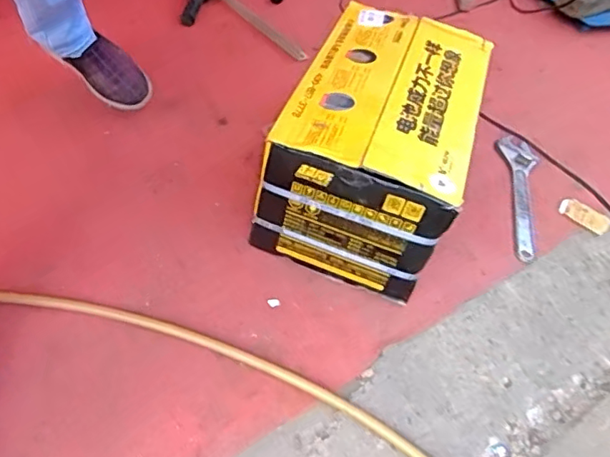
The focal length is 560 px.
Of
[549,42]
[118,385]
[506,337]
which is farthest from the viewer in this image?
[549,42]

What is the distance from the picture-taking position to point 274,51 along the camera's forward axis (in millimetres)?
1304

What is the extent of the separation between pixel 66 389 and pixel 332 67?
57.4 centimetres

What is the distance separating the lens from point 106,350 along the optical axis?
69.4 cm

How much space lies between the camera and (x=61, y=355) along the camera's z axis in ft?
2.23

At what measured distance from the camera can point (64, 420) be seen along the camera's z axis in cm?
63.8

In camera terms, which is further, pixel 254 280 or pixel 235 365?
pixel 254 280

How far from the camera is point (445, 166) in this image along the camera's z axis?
2.359 ft

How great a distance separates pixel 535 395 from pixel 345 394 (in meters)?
0.26

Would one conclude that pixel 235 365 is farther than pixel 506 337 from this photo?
No

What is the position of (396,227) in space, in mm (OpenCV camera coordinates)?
(109, -3, 727)

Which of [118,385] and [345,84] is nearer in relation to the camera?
[118,385]

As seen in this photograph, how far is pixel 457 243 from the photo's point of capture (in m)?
0.96

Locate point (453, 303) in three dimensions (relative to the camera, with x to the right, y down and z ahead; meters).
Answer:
(0.209, 0.106, 0.878)

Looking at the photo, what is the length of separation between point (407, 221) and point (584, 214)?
0.47m

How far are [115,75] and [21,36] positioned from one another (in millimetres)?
441

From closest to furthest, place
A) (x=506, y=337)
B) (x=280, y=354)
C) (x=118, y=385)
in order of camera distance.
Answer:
(x=118, y=385), (x=280, y=354), (x=506, y=337)

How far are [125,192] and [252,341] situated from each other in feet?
1.10

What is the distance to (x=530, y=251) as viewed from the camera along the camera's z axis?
95.7cm

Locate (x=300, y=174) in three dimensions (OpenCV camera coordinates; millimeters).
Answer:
(-8, -70, 718)

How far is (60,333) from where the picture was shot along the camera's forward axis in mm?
694

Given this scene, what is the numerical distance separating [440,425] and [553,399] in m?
0.18

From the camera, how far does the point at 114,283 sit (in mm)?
762
